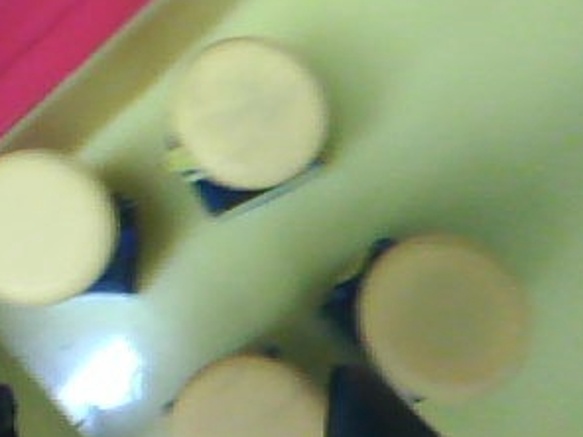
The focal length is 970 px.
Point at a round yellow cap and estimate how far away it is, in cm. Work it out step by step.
Pixel: (251, 107)
Edges: (194, 59), (303, 168)
Span in the image = √((303 − 194)² + (168 − 59)²) = 154 px
Physical span ≈ 3.7 cm
Distance from the camera = focal length × physical span / span in the image = 970 × 3.7 / 154 = 23.3 cm
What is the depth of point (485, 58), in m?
0.306
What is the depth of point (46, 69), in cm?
28.1
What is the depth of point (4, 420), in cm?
10.1
